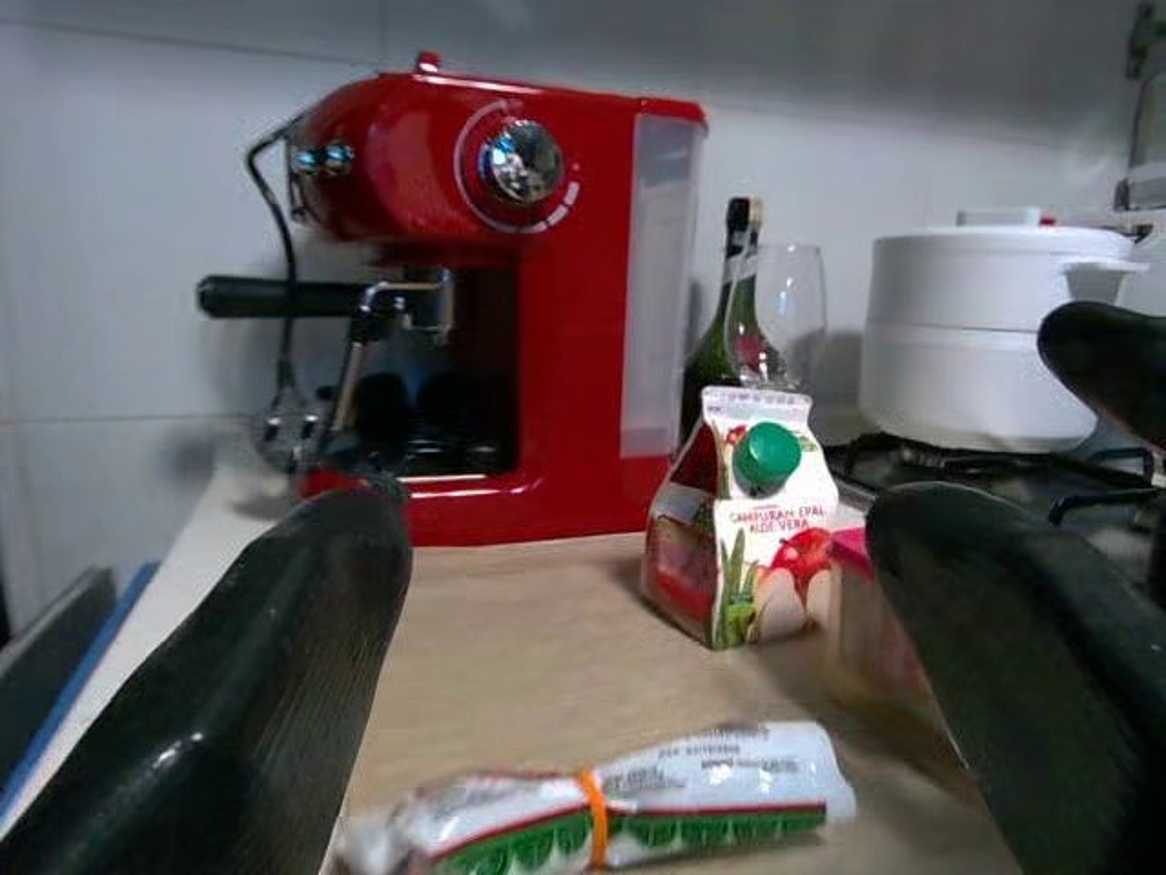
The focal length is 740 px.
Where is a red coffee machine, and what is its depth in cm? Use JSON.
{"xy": [540, 205], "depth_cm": 43.2}
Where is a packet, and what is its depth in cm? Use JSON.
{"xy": [747, 500], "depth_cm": 34.5}
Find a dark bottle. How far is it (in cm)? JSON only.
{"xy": [705, 369], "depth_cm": 64.0}
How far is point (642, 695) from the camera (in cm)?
29.9
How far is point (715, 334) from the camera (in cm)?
64.5
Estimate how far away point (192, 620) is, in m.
0.066
